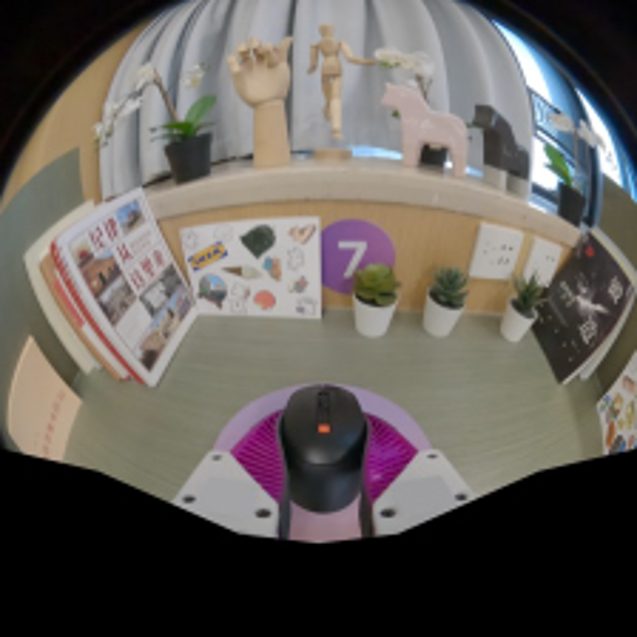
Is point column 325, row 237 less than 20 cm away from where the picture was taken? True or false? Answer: false
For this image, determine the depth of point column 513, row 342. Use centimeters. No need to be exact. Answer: In camera coordinates, point column 513, row 342 has a depth of 32 cm.
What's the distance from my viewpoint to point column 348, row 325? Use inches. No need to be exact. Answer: From where the picture was taken, point column 348, row 325 is about 14 in away.
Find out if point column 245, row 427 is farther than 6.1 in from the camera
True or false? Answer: true
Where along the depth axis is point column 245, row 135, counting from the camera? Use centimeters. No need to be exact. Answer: Seen from the camera, point column 245, row 135 lies at a depth of 44 cm.
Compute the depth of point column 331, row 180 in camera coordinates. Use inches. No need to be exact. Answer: Along the camera's viewing axis, point column 331, row 180 is 10 in out.
